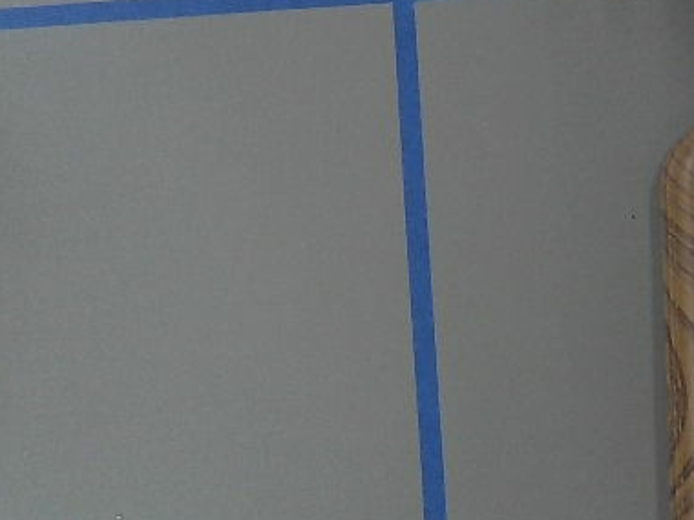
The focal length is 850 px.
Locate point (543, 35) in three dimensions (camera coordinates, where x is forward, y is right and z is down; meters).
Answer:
(0.380, 0.090, -0.103)

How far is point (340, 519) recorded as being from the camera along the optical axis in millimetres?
390

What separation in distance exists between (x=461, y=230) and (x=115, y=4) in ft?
0.630

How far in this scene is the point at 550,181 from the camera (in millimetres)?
381

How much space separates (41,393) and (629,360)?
0.879 feet

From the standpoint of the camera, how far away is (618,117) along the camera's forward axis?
378 millimetres

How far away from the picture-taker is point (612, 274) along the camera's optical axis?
379 mm

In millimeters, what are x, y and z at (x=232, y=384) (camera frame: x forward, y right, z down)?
(392, -52, 56)

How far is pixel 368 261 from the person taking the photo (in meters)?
0.387

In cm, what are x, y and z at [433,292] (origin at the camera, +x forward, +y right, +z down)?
(38.5, 3.9, 1.5)

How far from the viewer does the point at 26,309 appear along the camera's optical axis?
39.9 cm

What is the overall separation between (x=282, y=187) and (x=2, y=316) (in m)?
0.143

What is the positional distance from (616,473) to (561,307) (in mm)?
77

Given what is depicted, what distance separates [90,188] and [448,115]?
0.169 meters

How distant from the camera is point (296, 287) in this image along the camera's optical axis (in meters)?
0.390

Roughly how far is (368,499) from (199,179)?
0.539 feet

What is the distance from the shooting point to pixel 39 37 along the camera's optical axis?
39.6 cm

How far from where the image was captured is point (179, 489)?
39.5 centimetres
